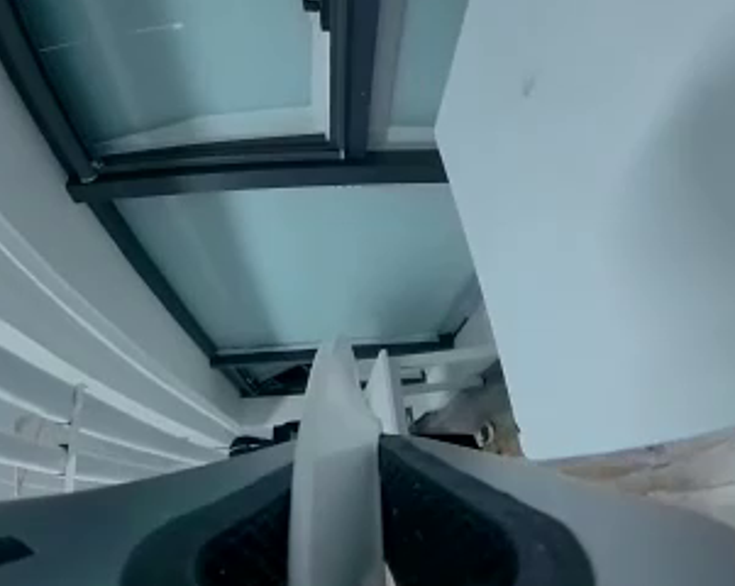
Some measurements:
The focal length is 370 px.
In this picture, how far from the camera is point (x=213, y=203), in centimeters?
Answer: 119.8
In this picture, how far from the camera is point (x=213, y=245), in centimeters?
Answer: 140.5
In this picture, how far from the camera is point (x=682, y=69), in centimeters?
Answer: 16.6
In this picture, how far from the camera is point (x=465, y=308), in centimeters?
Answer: 221.7
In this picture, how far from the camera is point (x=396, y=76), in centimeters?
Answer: 87.3
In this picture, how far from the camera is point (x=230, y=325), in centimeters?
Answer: 207.1
